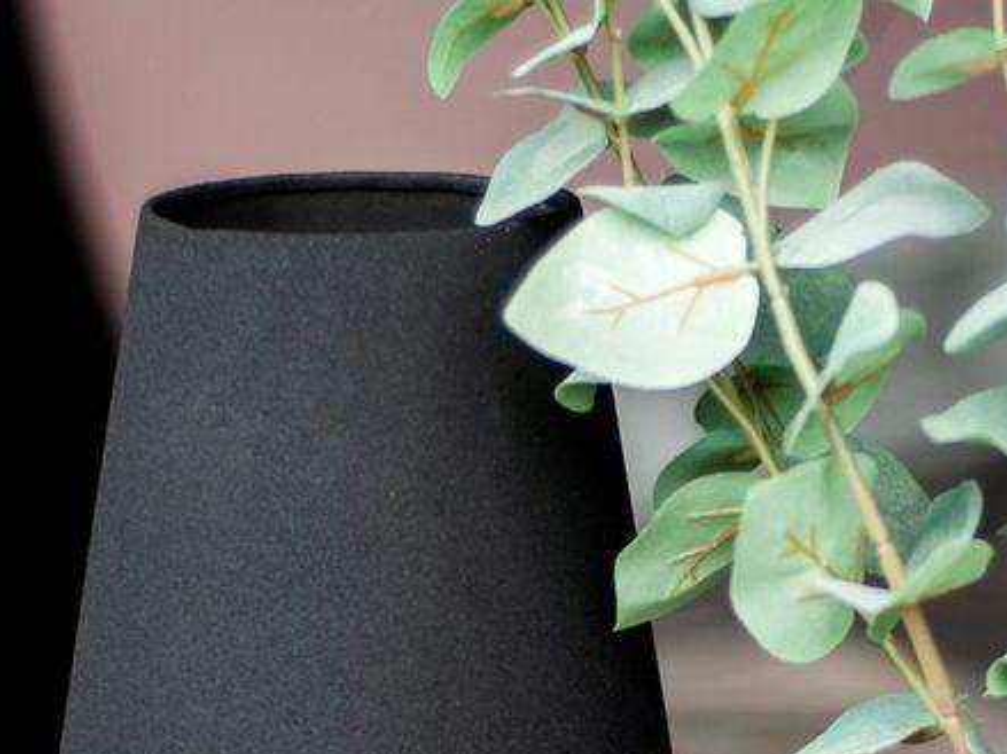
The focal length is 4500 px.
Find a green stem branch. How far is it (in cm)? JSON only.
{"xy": [849, 461], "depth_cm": 91.7}
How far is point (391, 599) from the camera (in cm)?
97.0
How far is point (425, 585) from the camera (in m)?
0.971
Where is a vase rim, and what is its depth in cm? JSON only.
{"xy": [333, 207], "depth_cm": 105.1}
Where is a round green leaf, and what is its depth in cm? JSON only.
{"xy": [641, 301], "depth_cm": 91.7}
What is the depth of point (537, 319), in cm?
91.2
